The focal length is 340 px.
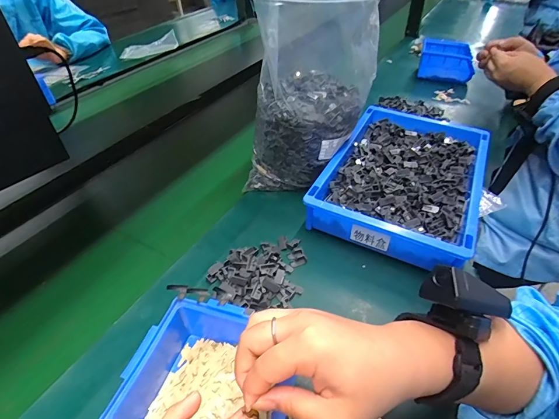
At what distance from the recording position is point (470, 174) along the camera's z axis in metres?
0.53

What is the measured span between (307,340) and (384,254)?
0.27 m

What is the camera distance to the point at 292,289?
0.41 metres

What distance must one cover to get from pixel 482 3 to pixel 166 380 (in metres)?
2.00

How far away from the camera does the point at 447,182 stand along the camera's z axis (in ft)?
1.67

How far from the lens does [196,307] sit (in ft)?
1.10

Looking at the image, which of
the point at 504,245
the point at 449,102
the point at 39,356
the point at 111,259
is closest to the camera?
the point at 39,356

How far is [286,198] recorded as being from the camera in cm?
55.1

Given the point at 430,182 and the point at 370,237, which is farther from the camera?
the point at 430,182

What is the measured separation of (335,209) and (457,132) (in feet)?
1.02

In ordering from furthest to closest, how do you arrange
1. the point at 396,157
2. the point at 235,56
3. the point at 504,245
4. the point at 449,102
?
the point at 235,56, the point at 449,102, the point at 504,245, the point at 396,157

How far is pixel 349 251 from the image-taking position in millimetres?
464

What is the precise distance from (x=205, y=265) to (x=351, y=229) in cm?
20.3

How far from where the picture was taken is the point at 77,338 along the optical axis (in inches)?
15.59

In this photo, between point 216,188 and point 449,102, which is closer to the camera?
point 216,188

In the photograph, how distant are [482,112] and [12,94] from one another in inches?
36.78

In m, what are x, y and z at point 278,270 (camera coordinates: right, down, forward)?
(-0.001, 0.078, 0.428)

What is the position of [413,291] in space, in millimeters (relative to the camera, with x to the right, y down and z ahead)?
(167, 102, 418)

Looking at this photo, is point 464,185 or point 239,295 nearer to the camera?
point 239,295

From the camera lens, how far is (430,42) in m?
0.89

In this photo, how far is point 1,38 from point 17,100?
0.09 m

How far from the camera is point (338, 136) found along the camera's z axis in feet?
1.60

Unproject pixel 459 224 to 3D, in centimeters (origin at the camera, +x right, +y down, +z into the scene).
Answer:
(24.0, 2.0, 44.8)
